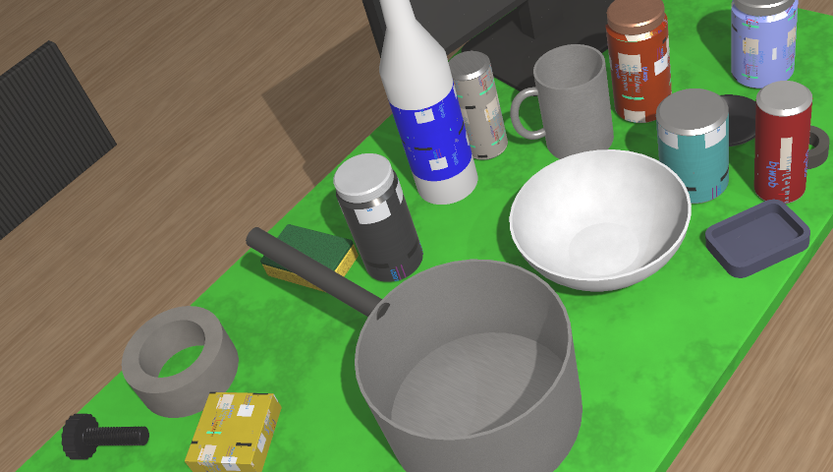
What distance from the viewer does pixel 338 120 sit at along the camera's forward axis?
9.101ft

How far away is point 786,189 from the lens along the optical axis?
3.374 ft

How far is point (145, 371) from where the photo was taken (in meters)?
1.059

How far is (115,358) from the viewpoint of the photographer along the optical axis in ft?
7.703

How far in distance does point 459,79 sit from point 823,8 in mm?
1876

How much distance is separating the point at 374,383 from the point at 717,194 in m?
0.438

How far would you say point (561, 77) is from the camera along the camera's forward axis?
1.170m

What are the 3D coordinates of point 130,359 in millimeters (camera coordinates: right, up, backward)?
(-311, -134, -1053)

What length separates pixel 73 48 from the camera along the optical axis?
339.9cm

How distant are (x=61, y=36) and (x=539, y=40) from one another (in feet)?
8.606

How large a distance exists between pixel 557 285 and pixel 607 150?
16.2 centimetres

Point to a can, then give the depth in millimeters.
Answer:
(695, 141), 1007 millimeters

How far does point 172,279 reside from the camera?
8.162 feet

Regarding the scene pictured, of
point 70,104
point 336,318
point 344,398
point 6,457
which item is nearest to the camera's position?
point 344,398

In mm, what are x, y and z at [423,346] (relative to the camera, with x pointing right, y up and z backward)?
(8, -115, -1008)

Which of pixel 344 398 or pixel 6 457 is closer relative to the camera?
pixel 344 398

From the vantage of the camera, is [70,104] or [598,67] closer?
[598,67]

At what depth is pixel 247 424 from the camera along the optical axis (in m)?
0.983
